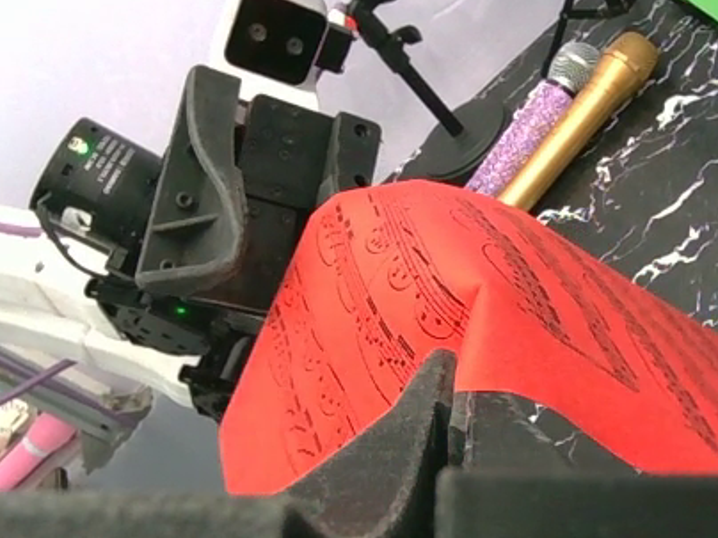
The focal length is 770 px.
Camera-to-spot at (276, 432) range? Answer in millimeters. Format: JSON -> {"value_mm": 245}
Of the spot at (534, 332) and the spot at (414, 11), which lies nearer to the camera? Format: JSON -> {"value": "spot at (534, 332)"}
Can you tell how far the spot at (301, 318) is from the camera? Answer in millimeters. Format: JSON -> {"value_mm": 250}
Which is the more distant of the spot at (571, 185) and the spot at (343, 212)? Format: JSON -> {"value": "spot at (571, 185)"}
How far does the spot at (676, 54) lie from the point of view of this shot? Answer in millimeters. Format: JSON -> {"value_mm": 670}
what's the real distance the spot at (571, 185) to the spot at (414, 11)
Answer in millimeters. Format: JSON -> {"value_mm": 290}
